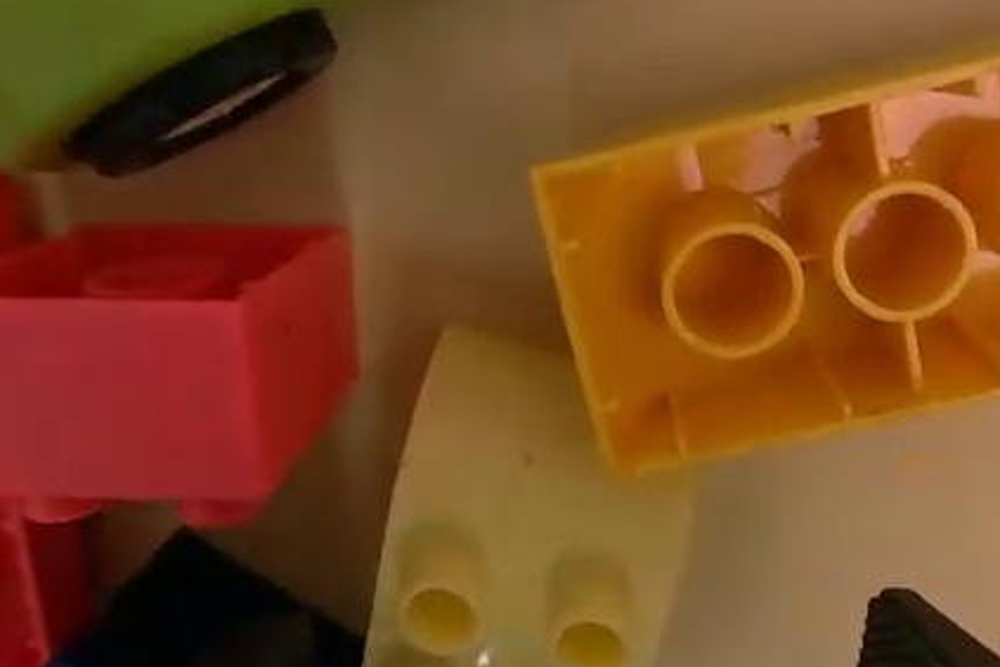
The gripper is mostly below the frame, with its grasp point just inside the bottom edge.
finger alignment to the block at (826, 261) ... Right: 2 centimeters, then up: 4 centimeters.
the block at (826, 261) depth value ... 9 centimeters.
